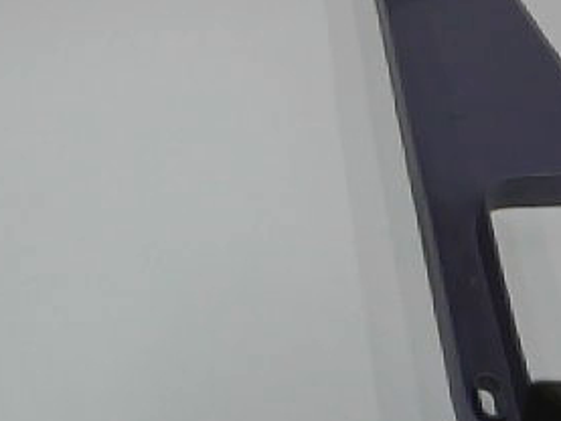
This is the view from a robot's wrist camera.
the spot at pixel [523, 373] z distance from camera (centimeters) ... 42
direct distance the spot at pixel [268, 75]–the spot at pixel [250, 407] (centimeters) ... 21
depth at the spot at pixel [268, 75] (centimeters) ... 55
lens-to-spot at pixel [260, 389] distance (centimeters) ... 41
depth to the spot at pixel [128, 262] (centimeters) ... 46
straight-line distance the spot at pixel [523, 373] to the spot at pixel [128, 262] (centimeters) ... 18
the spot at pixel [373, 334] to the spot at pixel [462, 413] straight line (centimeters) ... 5
